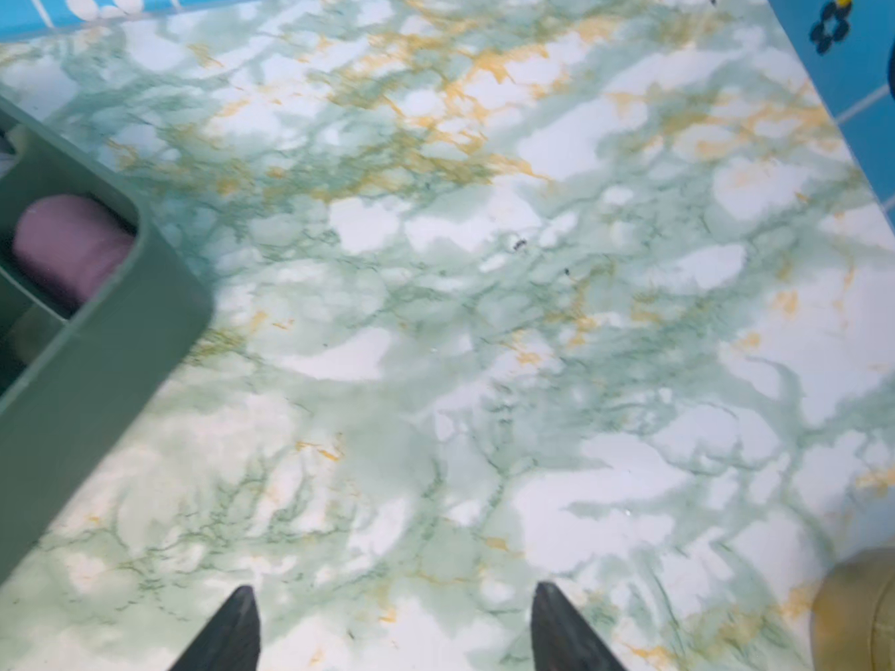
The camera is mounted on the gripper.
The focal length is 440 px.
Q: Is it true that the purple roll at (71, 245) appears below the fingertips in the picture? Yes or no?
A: No.
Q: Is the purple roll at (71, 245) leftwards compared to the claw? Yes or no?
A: Yes.
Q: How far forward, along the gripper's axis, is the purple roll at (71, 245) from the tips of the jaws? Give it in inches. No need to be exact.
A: 7 in.
